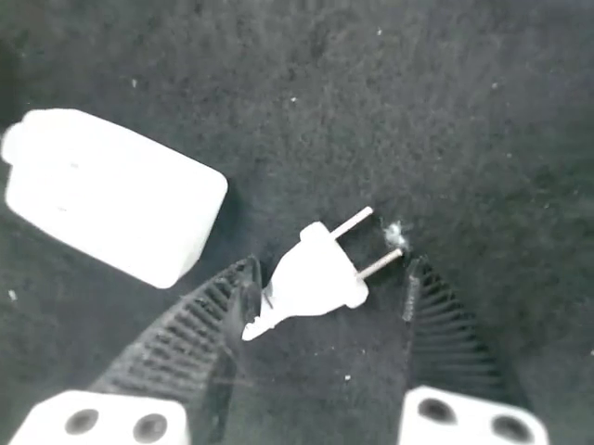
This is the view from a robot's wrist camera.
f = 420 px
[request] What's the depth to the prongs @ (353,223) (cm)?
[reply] About 11.6 centimeters from the camera.
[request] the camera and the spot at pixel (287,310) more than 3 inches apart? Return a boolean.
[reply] true
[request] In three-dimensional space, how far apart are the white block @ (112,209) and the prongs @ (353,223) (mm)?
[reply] I'd say 61 millimeters.
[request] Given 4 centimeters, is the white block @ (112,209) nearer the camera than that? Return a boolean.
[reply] false
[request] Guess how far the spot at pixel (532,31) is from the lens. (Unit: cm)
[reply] Maybe 10.0 centimeters.
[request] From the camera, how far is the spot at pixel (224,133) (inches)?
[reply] The spot at pixel (224,133) sits about 4.5 inches away.
